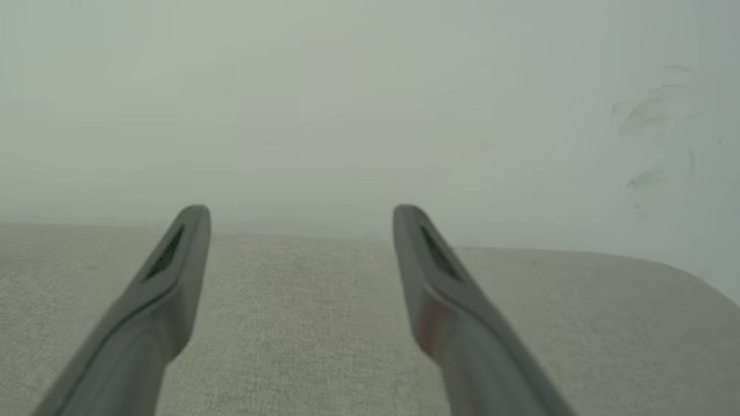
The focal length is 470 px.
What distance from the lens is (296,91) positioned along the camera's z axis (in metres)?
0.612

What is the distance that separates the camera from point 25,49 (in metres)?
0.583

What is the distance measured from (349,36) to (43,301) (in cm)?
45.3

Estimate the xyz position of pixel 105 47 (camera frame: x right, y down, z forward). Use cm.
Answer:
(-36.5, -22.3, 58.5)

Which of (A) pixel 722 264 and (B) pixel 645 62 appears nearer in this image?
(B) pixel 645 62

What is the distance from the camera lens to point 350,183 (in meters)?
0.664

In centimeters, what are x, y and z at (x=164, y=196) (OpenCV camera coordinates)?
(-31.4, -1.8, 67.2)

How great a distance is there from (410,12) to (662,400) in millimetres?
463

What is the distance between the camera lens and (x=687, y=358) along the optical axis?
37.3cm

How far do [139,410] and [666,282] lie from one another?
0.532 m

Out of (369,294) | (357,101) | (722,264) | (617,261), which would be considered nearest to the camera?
(369,294)

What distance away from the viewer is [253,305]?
1.231ft

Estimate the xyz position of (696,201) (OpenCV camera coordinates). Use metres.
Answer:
(0.430, -0.009, 0.678)

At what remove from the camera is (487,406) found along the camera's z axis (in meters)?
0.071

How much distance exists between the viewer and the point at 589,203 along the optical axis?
2.225ft

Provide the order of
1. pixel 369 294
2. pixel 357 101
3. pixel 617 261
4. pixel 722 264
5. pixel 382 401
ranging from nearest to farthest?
pixel 382 401, pixel 369 294, pixel 617 261, pixel 357 101, pixel 722 264

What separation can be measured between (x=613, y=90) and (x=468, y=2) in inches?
8.43

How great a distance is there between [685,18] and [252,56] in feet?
1.716

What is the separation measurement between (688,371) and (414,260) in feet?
1.180

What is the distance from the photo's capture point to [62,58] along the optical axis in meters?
0.589

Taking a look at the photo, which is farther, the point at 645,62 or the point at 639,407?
the point at 645,62

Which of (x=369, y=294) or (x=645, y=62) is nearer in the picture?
(x=369, y=294)

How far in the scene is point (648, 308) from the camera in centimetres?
43.0
